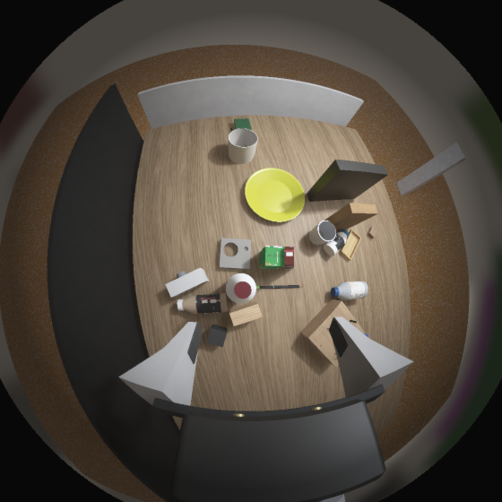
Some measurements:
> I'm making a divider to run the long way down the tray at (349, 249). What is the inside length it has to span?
9.2 cm
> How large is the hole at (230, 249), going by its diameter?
4.0 cm
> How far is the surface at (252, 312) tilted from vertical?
89 degrees
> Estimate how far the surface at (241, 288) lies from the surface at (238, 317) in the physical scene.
15.3 cm
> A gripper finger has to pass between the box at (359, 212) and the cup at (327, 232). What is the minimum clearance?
0.8 cm
